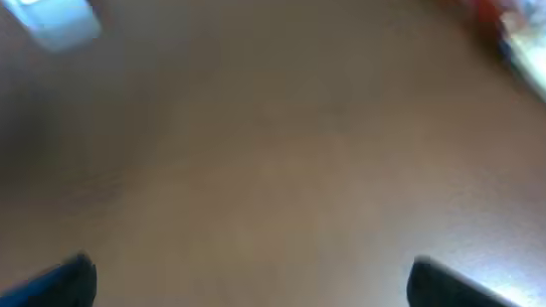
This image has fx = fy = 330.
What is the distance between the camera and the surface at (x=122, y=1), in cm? Roughly 44 cm.
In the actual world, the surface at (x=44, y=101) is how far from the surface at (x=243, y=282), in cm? Roughly 35 cm.
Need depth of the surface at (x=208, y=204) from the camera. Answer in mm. Roughly 361 mm.
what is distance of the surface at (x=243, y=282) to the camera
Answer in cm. Roughly 34 cm.
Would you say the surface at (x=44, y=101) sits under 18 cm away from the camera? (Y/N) N.
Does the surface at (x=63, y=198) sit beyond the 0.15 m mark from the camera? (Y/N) Y.
